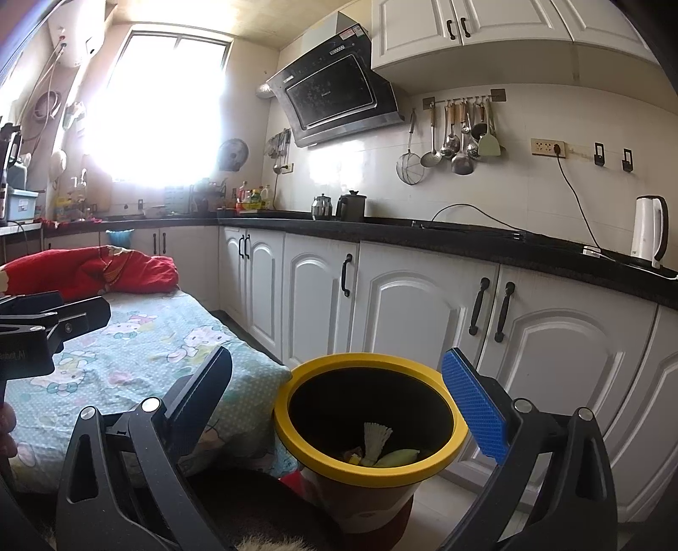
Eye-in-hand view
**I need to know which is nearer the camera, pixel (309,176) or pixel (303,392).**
Pixel (303,392).

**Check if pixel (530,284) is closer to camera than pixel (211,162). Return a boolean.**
True

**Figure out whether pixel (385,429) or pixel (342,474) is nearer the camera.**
Pixel (342,474) is nearer.

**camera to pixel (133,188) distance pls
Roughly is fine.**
Pixel (133,188) sits about 148 cm away.

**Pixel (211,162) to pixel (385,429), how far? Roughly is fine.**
I get 227 cm.

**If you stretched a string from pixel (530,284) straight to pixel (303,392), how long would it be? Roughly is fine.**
Roughly 46 cm in a straight line.

